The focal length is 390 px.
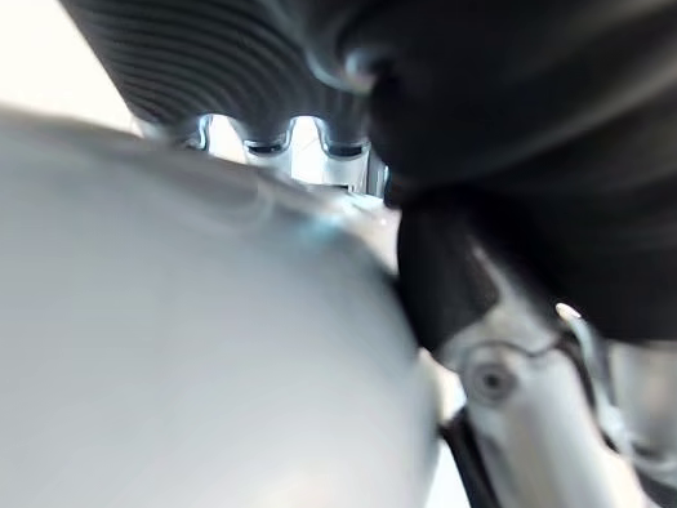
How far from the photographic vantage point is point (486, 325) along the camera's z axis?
2.53 inches

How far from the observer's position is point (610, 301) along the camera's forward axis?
62 mm

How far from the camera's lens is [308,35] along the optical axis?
64 mm

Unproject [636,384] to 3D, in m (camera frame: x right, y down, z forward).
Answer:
(0.055, 0.024, 0.072)

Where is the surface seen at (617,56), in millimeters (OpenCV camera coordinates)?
(34, -24, 50)

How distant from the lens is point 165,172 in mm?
65

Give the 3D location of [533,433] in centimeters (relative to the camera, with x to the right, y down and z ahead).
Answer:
(3.4, 3.2, 6.6)

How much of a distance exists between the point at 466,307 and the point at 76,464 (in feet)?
0.192

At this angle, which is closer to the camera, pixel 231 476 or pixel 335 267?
pixel 231 476

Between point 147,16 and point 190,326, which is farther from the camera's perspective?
point 147,16

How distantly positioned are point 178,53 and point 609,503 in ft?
0.407

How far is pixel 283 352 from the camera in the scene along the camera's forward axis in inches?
2.35

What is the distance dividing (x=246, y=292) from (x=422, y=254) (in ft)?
0.101

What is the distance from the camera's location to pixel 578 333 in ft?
0.221

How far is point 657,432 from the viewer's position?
0.074 meters

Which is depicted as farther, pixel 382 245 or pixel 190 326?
pixel 382 245

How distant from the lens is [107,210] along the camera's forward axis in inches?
2.23

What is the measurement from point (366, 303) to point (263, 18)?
57mm

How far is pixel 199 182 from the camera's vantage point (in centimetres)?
6.7

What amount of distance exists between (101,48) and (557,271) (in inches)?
4.03

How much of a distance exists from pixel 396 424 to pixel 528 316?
30mm
